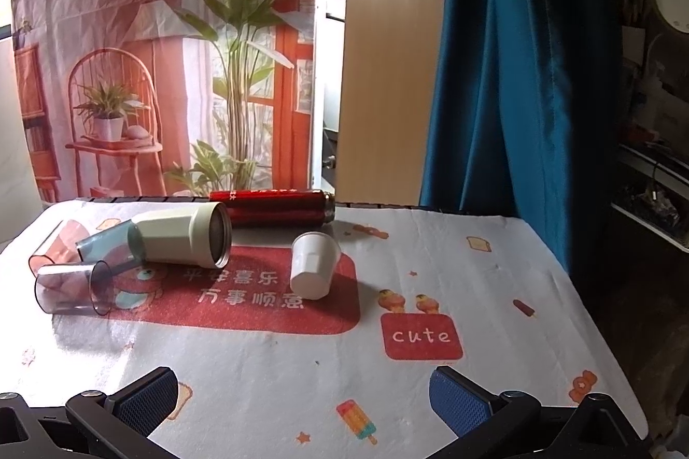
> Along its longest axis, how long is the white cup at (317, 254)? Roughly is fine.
approx. 0.09 meters
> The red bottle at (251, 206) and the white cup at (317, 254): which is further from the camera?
the red bottle
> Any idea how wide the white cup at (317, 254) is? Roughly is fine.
approx. 0.05 meters
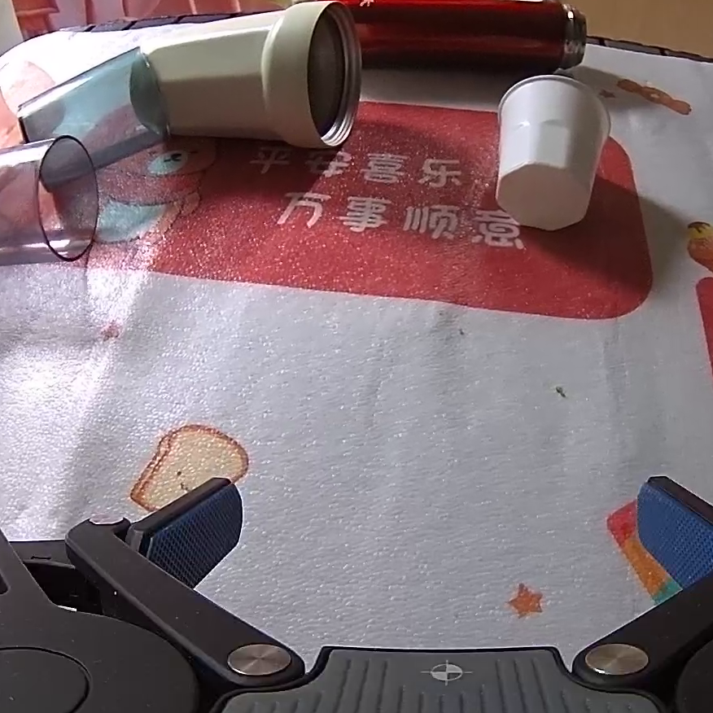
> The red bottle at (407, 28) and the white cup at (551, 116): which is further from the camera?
the red bottle
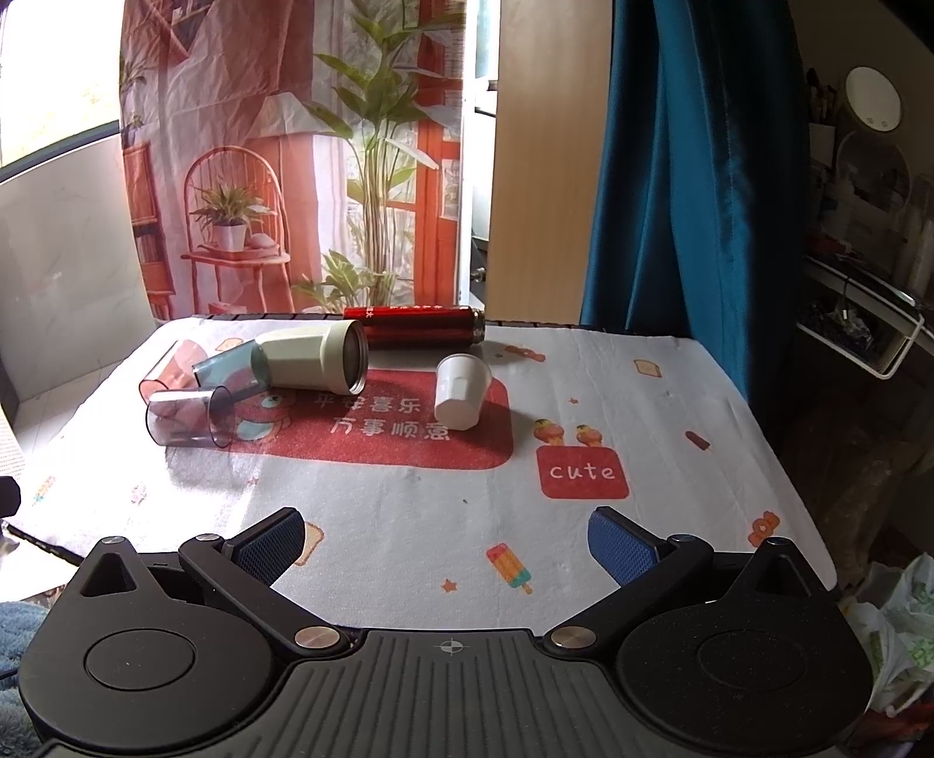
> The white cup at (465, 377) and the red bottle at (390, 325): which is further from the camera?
the red bottle
